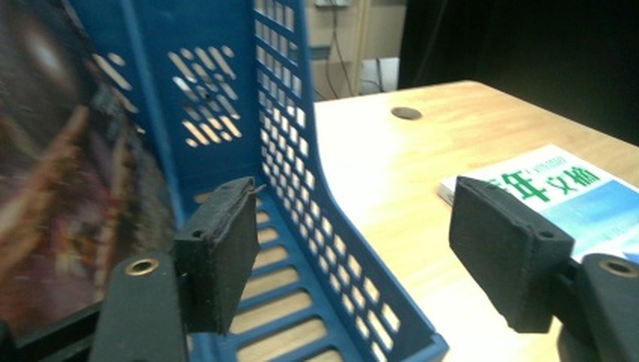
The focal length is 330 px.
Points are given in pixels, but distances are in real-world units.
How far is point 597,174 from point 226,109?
1.322 ft

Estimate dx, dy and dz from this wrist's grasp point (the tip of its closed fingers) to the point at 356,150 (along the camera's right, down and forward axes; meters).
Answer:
(0.037, -0.045, 0.306)

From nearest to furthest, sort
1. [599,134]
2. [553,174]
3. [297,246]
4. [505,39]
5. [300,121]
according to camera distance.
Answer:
[300,121] → [297,246] → [553,174] → [599,134] → [505,39]

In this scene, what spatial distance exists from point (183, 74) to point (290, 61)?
111 mm

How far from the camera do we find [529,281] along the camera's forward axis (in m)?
0.068

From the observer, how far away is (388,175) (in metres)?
0.374

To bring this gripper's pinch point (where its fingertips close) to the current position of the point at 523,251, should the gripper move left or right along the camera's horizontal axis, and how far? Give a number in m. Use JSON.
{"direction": "right", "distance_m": 0.033}

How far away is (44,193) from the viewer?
12.4 cm

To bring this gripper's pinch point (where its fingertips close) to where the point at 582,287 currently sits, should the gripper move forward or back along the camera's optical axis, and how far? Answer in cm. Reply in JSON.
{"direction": "back", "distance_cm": 5.3}

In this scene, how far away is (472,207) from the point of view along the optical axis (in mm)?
87

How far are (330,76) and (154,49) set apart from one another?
1.605 metres

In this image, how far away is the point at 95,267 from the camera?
14.3cm

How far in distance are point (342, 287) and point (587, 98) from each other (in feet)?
4.690

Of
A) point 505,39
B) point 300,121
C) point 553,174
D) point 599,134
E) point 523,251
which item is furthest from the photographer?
point 505,39

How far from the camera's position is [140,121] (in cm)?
26.2

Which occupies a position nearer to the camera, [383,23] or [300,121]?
[300,121]

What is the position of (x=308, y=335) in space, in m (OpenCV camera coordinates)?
(-0.007, 0.102, 0.213)

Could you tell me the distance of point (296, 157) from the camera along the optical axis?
23.5 centimetres

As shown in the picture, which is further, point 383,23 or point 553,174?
point 383,23

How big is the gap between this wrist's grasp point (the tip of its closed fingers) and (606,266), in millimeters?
68

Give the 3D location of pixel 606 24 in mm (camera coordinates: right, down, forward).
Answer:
(967, -523, 1093)

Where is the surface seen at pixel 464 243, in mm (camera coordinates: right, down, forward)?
(41, 18, 92)

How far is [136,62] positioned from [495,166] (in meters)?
0.367

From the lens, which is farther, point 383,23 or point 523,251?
point 383,23

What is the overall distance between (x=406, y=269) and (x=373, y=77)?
1.982m

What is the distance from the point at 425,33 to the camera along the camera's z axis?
4.657 feet

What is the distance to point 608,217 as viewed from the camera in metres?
0.305
